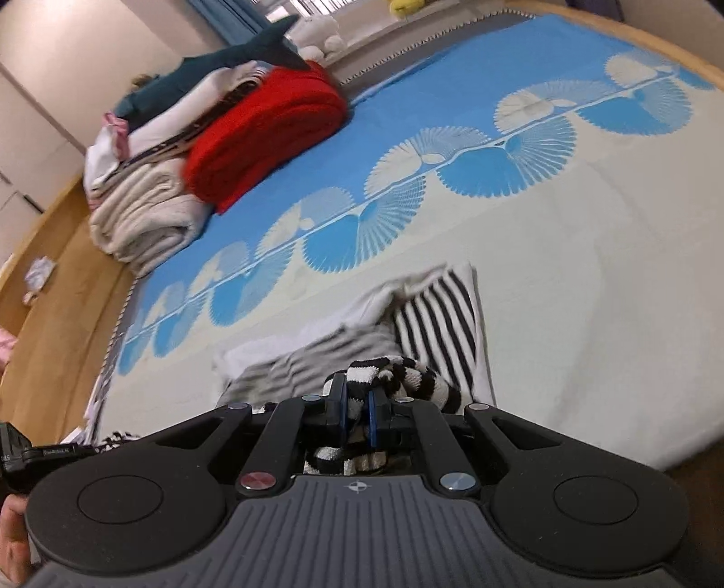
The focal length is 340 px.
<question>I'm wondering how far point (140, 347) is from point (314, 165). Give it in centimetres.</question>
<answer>About 80.5 cm</answer>
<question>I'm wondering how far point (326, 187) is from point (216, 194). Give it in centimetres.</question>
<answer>About 47.4 cm</answer>
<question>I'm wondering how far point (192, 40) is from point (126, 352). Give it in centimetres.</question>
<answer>About 148.4 cm</answer>
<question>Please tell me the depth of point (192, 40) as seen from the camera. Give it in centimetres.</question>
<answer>About 112.9 cm</answer>
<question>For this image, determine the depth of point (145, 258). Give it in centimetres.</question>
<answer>About 116.7 cm</answer>
